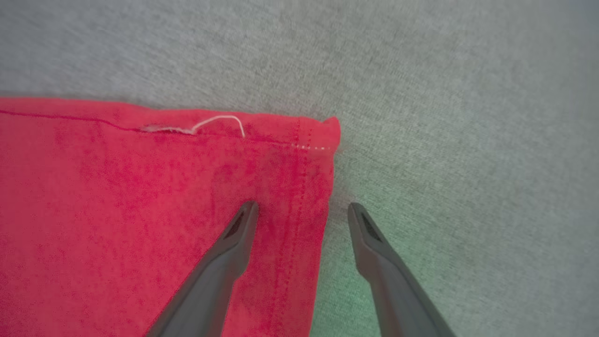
How far back from the lens is pixel (x=254, y=179)? Answer in a sentence. It's 4.1 inches away.
What distance is the red cloth seen at (x=117, y=187) from the camera at? Tell me briefly. 3.9 inches from the camera.
What is the true 3D distance from pixel (x=528, y=98) to the red cloth seen at (x=117, y=187)? Tell me briefly. Straight line: 8.4 inches.
Estimate depth: pixel (x=304, y=34). Tell me briefly. Looks like 4.3 inches.
